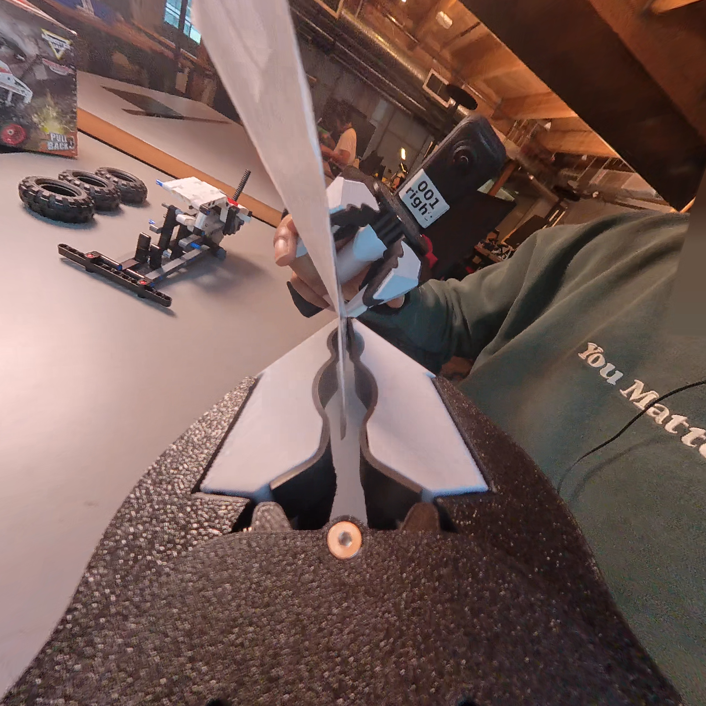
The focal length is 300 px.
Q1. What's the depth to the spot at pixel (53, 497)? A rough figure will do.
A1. Approximately 15 cm

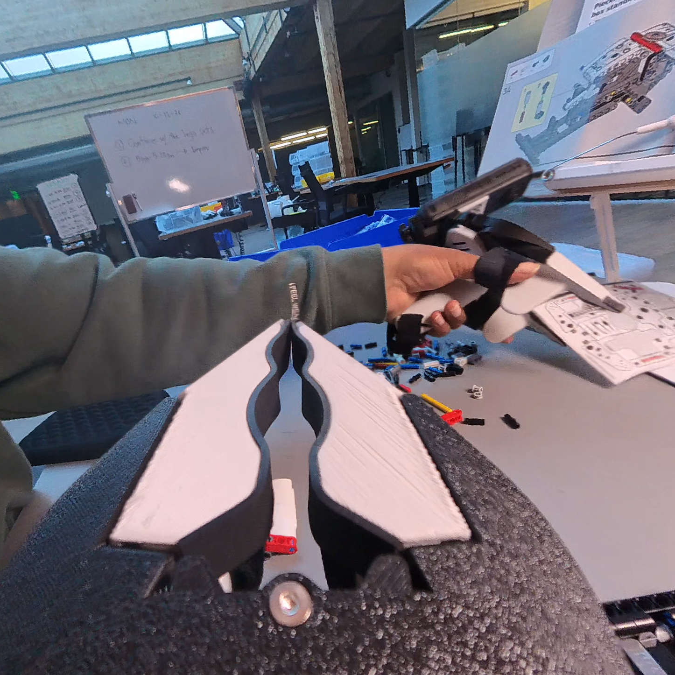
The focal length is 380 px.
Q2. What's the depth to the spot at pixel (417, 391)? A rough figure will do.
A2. Approximately 40 cm

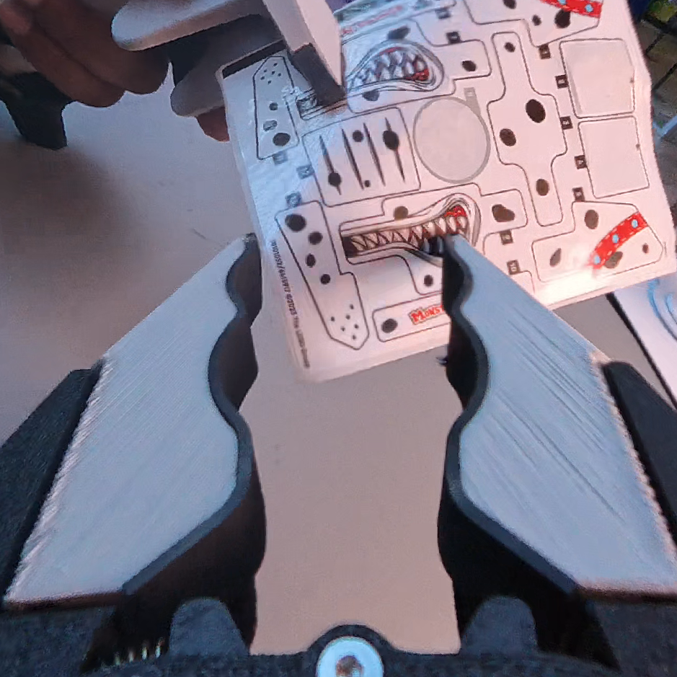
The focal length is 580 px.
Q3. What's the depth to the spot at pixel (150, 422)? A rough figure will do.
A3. Approximately 8 cm

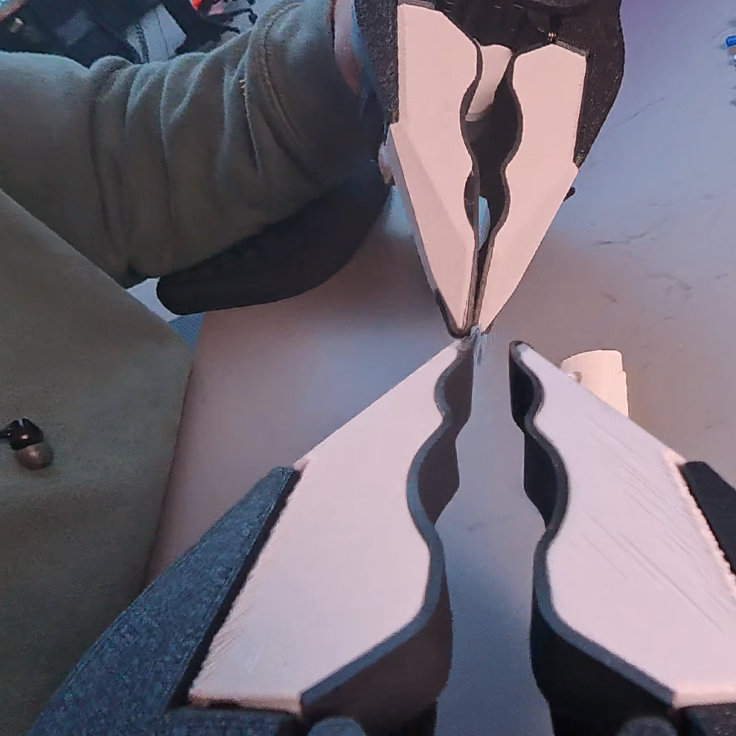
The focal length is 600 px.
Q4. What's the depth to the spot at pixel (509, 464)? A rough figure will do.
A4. Approximately 22 cm

